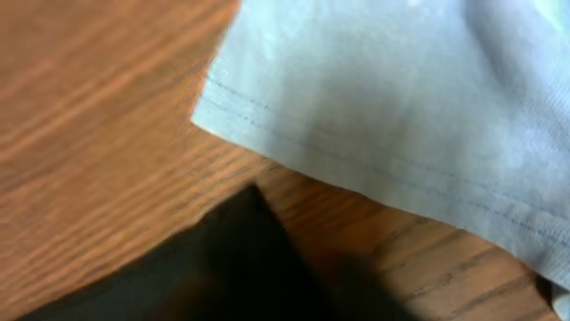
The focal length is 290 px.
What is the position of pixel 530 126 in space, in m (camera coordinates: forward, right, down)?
(0.081, 0.071, -0.009)

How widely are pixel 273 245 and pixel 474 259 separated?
64 mm

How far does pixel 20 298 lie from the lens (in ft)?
0.40

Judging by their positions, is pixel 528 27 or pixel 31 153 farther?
pixel 31 153

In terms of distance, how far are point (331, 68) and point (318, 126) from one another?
1.9 centimetres

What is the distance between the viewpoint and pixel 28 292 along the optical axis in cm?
12.2

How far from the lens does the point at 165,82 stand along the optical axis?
4.15 inches

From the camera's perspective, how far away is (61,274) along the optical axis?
11.8 cm

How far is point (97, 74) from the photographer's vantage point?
0.362 feet

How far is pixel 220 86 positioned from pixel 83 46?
0.06m

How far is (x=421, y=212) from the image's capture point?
0.09 metres

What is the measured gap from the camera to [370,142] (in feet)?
0.30

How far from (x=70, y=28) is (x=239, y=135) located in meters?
0.08

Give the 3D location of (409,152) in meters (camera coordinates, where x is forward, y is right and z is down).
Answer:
(0.091, 0.040, -0.002)

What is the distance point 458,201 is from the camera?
0.09 m

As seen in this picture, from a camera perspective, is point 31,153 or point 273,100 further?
point 31,153

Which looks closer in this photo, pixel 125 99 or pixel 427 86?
pixel 427 86

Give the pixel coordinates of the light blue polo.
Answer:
(402,116)
